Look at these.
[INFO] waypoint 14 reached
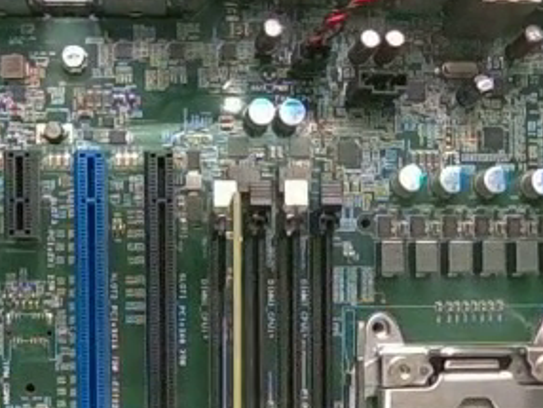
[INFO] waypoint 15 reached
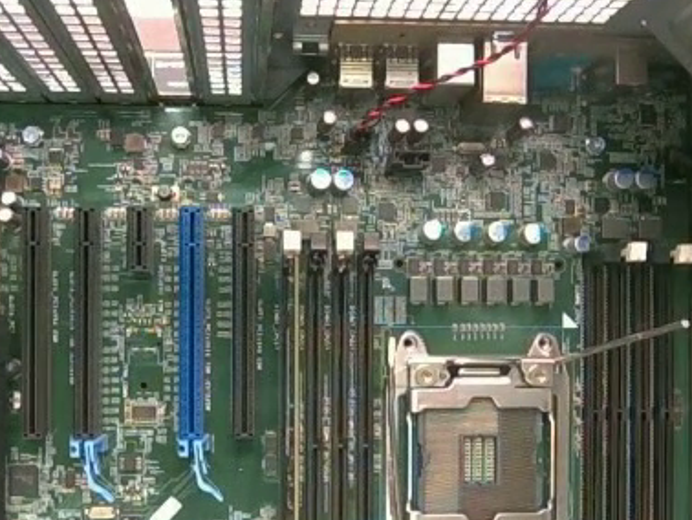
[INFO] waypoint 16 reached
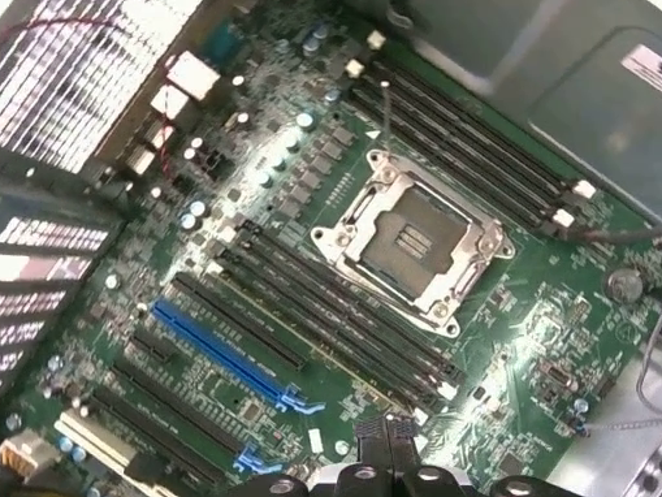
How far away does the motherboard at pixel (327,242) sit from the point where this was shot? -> ~29.9 cm
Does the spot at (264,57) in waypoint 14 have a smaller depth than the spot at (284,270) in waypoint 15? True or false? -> True
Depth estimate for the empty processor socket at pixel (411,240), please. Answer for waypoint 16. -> ~29.8 cm
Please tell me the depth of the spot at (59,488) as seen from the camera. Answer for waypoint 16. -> ~28.9 cm
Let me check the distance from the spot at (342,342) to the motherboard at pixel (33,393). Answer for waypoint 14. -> ~9.6 cm
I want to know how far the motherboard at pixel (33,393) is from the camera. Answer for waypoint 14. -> ~21.5 cm
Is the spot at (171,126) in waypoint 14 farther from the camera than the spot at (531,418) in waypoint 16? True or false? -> False
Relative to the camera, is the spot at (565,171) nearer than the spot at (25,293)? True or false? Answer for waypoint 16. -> False
